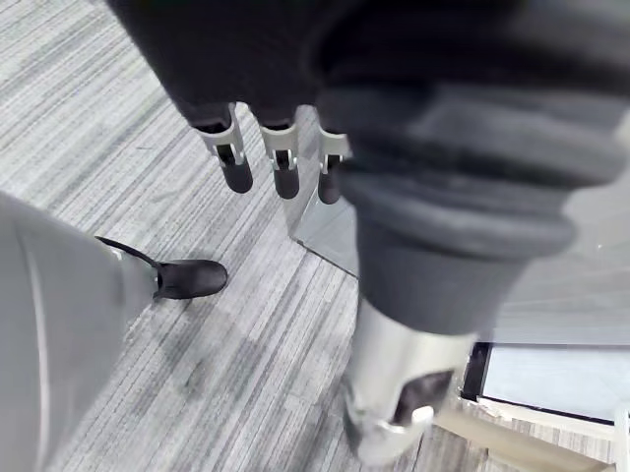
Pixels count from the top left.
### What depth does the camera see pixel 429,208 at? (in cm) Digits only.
6.2

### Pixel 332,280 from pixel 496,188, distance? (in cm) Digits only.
58.3

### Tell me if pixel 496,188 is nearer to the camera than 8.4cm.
Yep

